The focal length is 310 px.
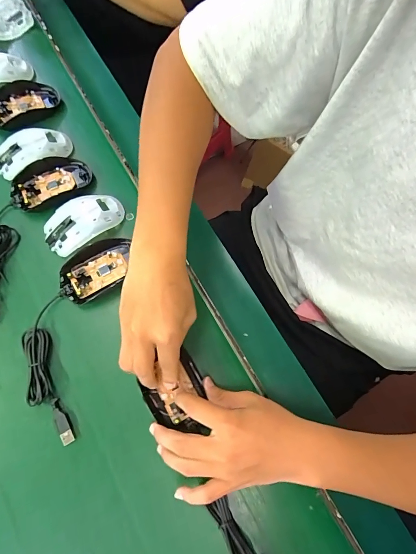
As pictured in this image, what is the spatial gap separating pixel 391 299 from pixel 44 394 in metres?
0.397

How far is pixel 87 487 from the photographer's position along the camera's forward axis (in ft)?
1.040

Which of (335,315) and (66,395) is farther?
(335,315)

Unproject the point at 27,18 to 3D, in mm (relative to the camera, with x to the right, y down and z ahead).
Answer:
(-300, -431, 514)

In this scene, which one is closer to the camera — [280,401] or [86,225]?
[280,401]

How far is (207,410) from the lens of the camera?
0.290m

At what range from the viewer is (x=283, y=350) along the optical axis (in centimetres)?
36.3

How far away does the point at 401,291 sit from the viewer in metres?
0.325

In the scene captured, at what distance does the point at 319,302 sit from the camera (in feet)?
1.466

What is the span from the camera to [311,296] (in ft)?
1.515

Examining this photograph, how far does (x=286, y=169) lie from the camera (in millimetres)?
369

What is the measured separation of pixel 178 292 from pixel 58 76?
1.409ft

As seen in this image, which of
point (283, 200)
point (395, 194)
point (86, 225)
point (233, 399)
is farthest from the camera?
point (283, 200)

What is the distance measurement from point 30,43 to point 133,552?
2.371 ft

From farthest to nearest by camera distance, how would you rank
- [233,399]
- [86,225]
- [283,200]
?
1. [283,200]
2. [86,225]
3. [233,399]

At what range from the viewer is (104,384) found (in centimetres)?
35.8

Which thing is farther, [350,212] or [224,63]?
[350,212]

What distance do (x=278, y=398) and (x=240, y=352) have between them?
65 millimetres

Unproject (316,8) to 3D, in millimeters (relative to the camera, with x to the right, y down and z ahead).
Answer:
(79, -197, 226)

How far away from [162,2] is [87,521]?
785 mm

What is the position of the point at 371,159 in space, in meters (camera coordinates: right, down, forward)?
(0.145, -0.104, 0.276)

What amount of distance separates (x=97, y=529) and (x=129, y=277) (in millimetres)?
250

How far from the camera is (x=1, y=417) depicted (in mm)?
333
